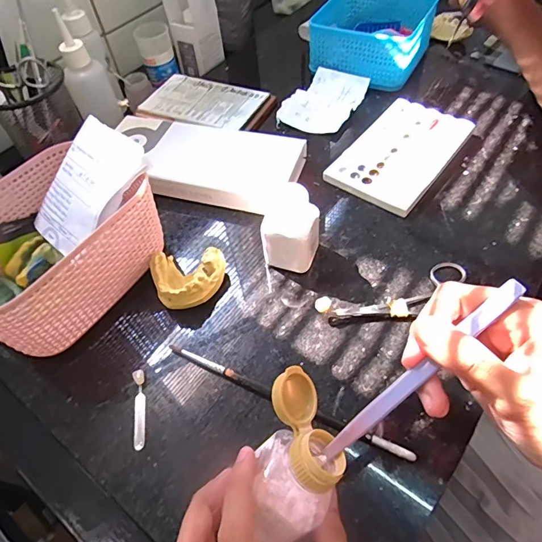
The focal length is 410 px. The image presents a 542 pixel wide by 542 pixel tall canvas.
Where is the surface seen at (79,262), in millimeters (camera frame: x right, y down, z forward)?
(-137, -6, 294)

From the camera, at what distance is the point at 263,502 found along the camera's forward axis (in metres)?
0.209

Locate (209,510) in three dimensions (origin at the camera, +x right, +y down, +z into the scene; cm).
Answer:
(-3.3, 12.7, 21.7)

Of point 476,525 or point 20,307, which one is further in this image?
point 476,525

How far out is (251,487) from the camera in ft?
0.687

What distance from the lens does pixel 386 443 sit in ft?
0.885

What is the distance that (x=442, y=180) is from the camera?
1.373 ft

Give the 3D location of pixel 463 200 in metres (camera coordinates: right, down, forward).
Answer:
(0.189, -0.069, 0.401)

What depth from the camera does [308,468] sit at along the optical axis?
0.203 meters

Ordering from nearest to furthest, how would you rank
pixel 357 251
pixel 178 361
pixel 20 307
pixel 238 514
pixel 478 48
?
pixel 238 514, pixel 20 307, pixel 178 361, pixel 357 251, pixel 478 48

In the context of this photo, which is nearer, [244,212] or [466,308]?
[466,308]

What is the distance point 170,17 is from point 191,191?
0.304m

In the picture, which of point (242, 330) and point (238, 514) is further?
point (242, 330)

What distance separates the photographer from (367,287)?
13.73 inches

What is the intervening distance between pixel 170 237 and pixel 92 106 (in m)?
0.234

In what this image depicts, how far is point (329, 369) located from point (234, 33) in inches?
22.18

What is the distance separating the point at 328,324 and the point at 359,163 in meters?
0.190

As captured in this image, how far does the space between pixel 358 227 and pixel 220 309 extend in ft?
0.500

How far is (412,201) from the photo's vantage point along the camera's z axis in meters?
0.391

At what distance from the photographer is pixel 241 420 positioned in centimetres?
28.9

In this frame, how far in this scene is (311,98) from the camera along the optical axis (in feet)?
1.697

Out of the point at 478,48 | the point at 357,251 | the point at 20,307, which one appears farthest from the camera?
the point at 478,48

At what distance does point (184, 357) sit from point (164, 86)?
398 mm
